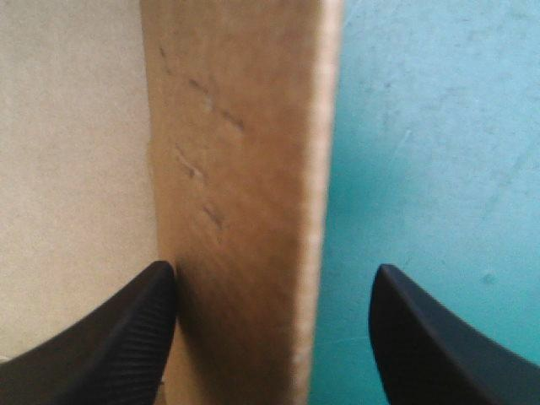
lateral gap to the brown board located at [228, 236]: 1.1 centimetres to the left
